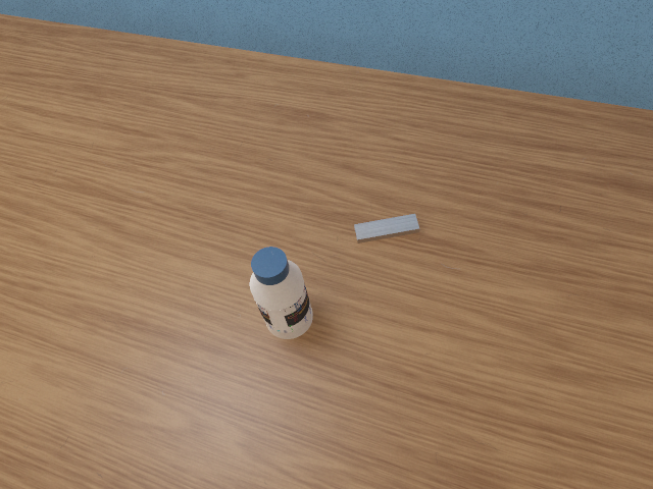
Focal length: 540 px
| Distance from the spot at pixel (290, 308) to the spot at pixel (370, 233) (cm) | 14.1 cm |
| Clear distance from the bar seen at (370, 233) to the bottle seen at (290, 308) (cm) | 8.4 cm |
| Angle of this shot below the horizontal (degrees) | 56° |
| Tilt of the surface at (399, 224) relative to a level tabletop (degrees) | 0° |
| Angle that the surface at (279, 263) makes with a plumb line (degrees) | 89° |
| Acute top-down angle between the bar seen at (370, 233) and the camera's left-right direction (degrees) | 8° |
